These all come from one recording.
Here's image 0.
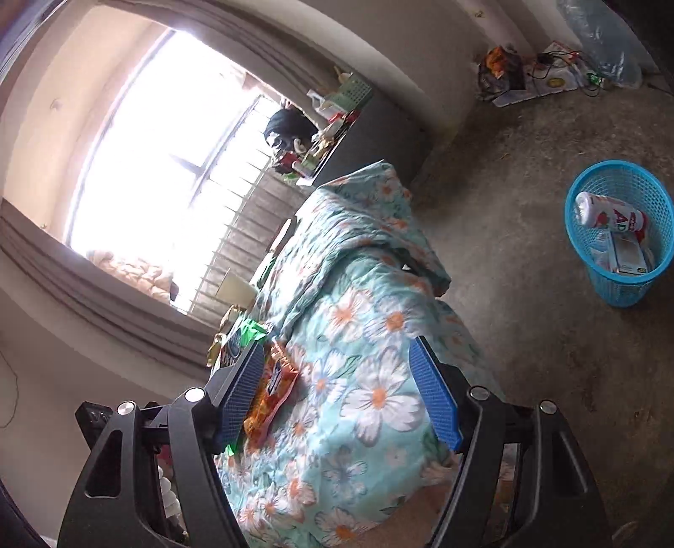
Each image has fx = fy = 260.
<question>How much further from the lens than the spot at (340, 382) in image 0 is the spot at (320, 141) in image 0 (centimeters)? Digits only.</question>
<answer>91</answer>
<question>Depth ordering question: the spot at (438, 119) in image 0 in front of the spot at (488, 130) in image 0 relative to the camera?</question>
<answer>nope</answer>
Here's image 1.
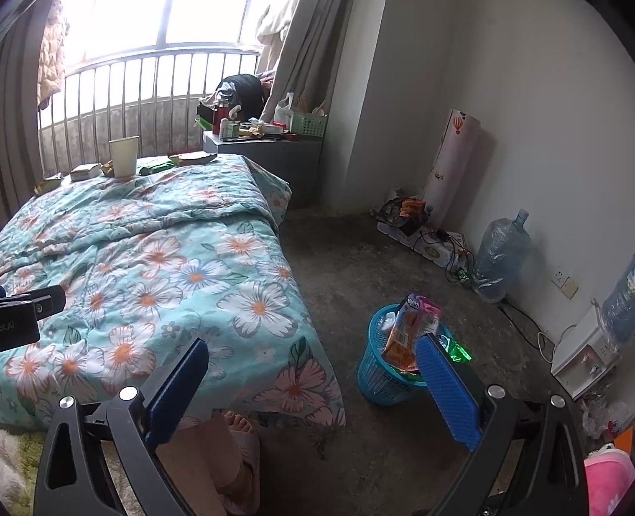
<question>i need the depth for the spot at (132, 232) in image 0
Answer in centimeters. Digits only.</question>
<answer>203</answer>
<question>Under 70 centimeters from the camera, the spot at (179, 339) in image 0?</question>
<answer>nope</answer>
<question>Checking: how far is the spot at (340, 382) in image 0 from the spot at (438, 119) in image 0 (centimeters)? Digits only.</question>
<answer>132</answer>
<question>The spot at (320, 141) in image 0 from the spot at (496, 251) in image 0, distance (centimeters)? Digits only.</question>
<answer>91</answer>
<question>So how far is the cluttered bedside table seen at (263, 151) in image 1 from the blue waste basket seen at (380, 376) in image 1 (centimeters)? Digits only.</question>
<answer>107</answer>
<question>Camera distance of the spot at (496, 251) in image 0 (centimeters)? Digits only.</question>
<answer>65</answer>
